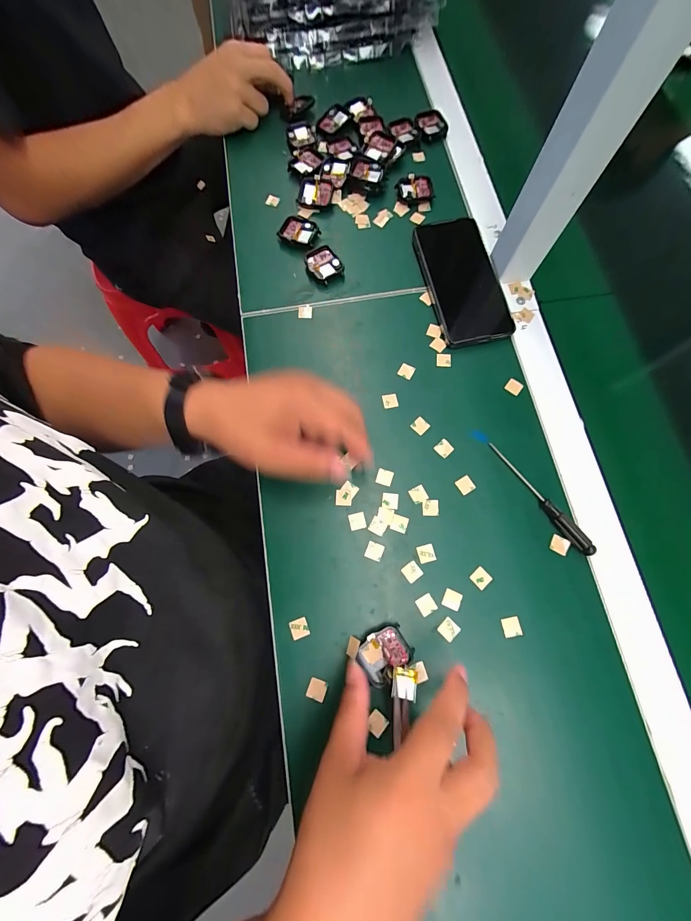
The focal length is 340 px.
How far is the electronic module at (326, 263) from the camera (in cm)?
40.0
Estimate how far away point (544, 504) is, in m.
0.320
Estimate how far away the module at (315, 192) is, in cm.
42.9
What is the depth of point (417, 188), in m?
0.426
